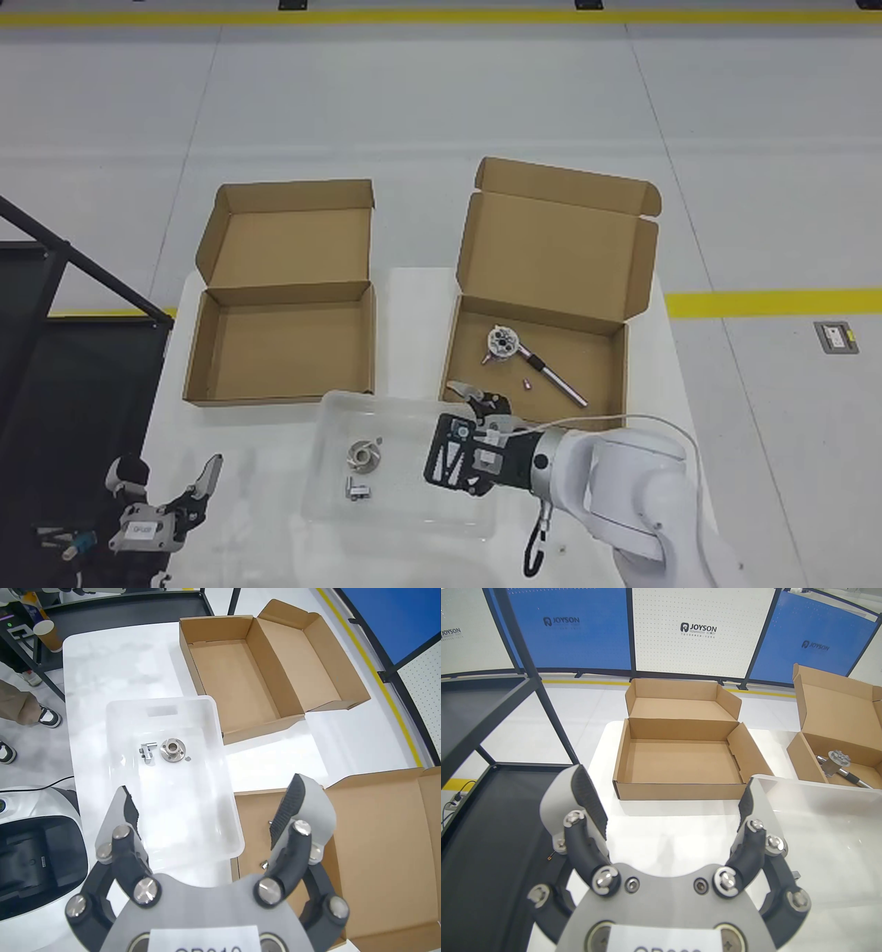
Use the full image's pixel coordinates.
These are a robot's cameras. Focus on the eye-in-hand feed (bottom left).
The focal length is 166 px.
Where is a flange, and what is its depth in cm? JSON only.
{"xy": [172, 749], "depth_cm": 38.1}
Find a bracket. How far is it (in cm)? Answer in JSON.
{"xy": [146, 752], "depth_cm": 36.0}
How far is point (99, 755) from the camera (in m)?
0.356
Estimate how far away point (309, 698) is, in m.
0.426
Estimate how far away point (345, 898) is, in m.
0.302
